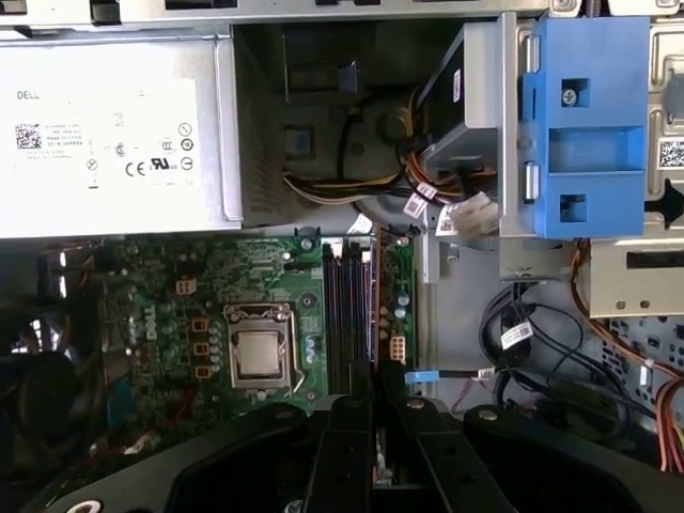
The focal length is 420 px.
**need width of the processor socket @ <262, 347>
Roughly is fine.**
5 centimeters.

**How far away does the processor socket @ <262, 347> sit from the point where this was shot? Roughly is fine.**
32 centimeters.

